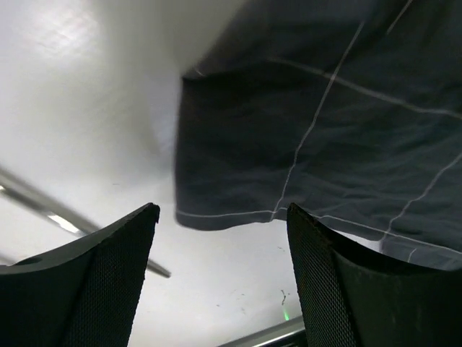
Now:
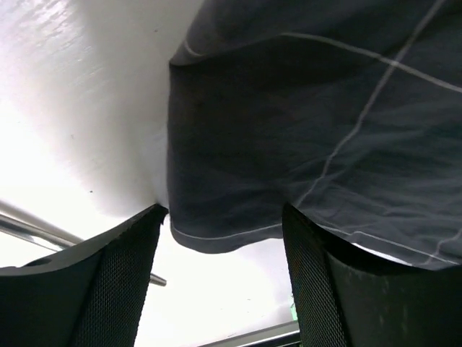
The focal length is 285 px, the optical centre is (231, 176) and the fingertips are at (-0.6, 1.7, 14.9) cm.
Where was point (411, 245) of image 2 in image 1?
[369, 224]
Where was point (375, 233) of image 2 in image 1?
[340, 215]
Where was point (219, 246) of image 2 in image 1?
[214, 223]
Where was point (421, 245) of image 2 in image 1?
[377, 224]
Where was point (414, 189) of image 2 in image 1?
[361, 172]
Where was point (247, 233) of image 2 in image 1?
[237, 215]
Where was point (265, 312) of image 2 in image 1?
[258, 311]
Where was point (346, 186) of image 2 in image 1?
[312, 174]
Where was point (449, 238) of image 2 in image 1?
[397, 216]
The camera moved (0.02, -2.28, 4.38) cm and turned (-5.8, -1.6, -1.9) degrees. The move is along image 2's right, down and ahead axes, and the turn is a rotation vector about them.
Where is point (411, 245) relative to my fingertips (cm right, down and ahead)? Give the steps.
In image 1: (369, 224)
Lens distortion: small
Corrected for the turn = (369, 224) rotated by (5.8, 1.6, 1.9) degrees = (376, 200)
Disparity in y = 200 - 245 = -45 px
Pixels from centre = 200 - 176 = 24 px
Depth = (focal length × move down - pixels from centre × move ahead) / disparity = (285 × (-2.28) - 24 × 4.38) / (-45) = (-649.8 - 105.12) / (-45) = -754.92 / (-45) = 16.8 cm
Right of the camera ≈ 10.8 cm
Down from the camera ≈ 4.1 cm
Offset = (right, down, depth) - fingertips = (10.8, 4.1, 16.8) - (-0.6, 1.7, 14.9) = (11.4, 2.4, 1.9) cm
If I closed now, would that point be between the fingertips? no
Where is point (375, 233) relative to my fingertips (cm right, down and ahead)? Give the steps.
In image 1: (340, 215)
Lens distortion: small
Corrected for the turn = (340, 215) rotated by (5.8, 1.6, 1.9) degrees = (347, 190)
Disparity in y = 190 - 233 = -43 px
Pixels from centre = 190 - 176 = 14 px
Depth = (focal length × move down - pixels from centre × move ahead) / disparity = (285 × (-2.28) - 14 × 4.38) / (-43) = (-649.8 - 61.32) / (-43) = -711.12 / (-43) = 16.5 cm
Right of the camera ≈ 8.5 cm
Down from the camera ≈ 3.3 cm
Offset = (right, down, depth) - fingertips = (8.5, 3.3, 16.5) - (-0.6, 1.7, 14.9) = (9.1, 1.6, 1.6) cm
If I closed now, would that point be between the fingertips? no
